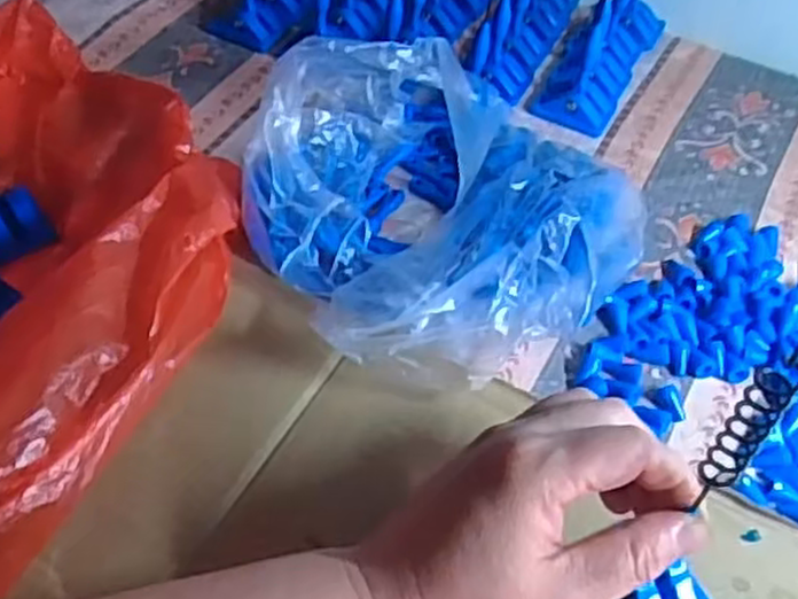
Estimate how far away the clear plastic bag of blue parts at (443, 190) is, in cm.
42.6
